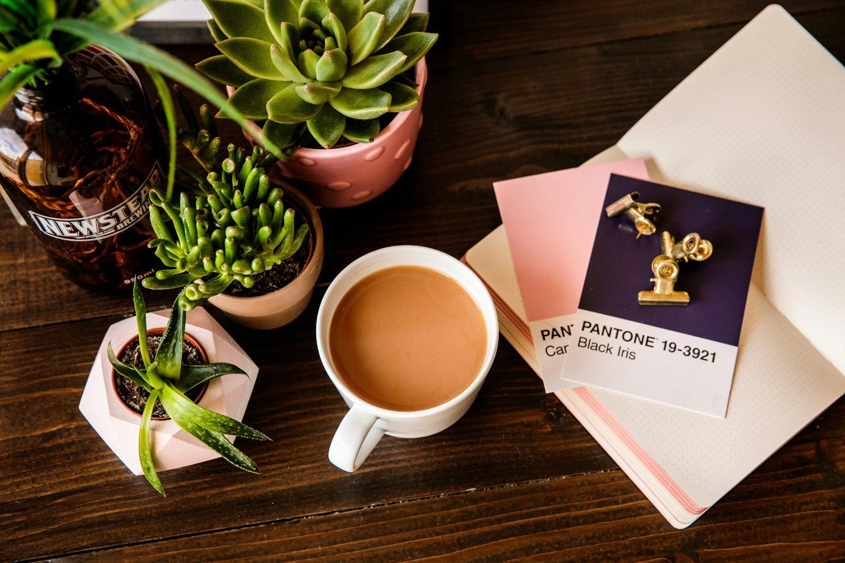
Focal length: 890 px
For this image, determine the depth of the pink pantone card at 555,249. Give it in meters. approximately 0.555 m
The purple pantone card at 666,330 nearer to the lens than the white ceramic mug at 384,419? no
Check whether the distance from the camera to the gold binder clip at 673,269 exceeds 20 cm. yes
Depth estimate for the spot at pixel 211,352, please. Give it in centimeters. approximately 50.0 cm
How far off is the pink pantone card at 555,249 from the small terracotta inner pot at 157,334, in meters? approximately 0.243 m
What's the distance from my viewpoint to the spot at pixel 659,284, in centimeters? approximately 53.5 cm
